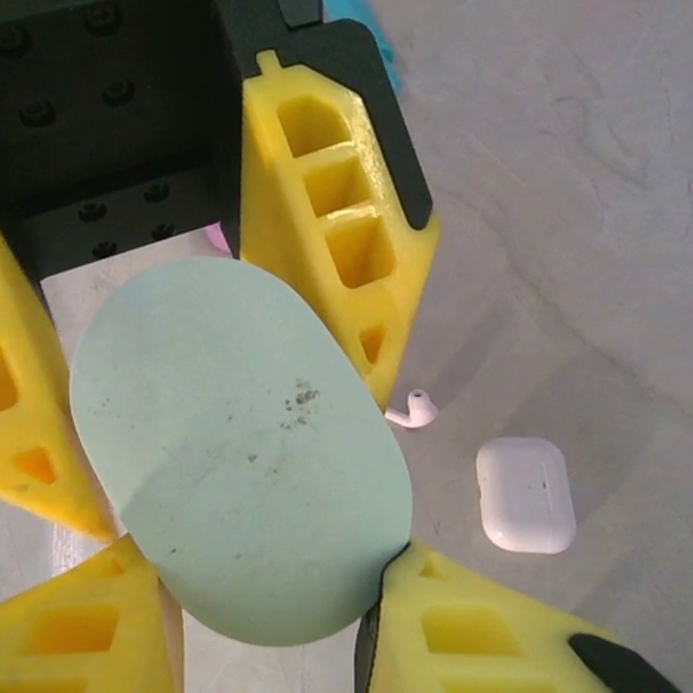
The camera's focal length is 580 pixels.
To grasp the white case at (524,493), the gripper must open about 4.4 centimeters.
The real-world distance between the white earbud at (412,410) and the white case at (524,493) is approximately 7.1 centimeters.
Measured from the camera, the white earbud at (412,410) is 32.8 centimeters away.
